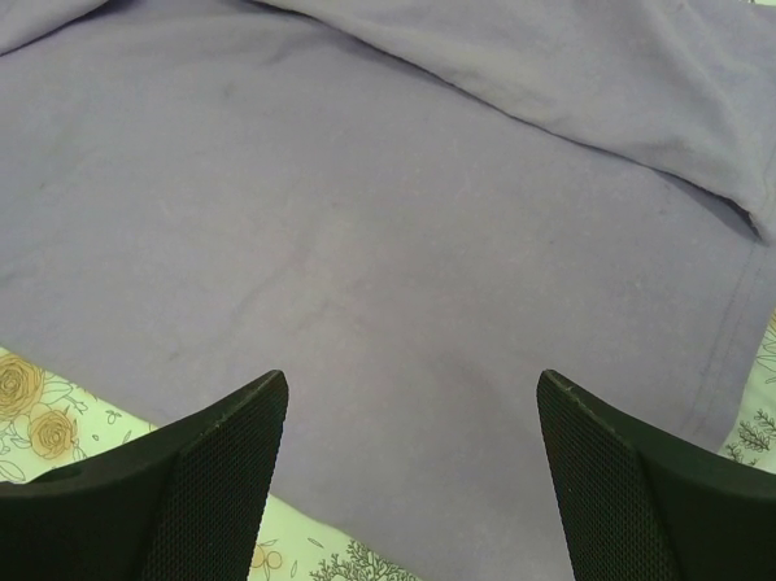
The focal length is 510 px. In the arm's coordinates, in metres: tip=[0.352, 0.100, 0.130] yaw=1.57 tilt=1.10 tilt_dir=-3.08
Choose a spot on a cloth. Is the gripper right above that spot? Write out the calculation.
Cloth: pixel (707, 91)
Where the gripper would land: (440, 404)
Error right in the image ≈ 0.142 m
Error up in the image ≈ 0.158 m
Image right, in the arm's axes = (cos(yaw), sin(yaw)) = (cos(1.57), sin(1.57)) = (0.001, 1.000)
Image up, in the arm's axes = (-sin(yaw), cos(yaw)) = (-1.000, 0.001)
Move = error right × image right + error up × image up = 0.142 × (0.001, 1.000) + 0.158 × (-1.000, 0.001) = (-0.158, 0.142) m
Goal = tip + move = (0.352, 0.100) + (-0.158, 0.142) = (0.194, 0.242) m
Length of the move = √((-0.158)² + 0.142²) = 0.212 m
Lined up (within 0.02 m)? 0.212 ≥ 0.02, so no
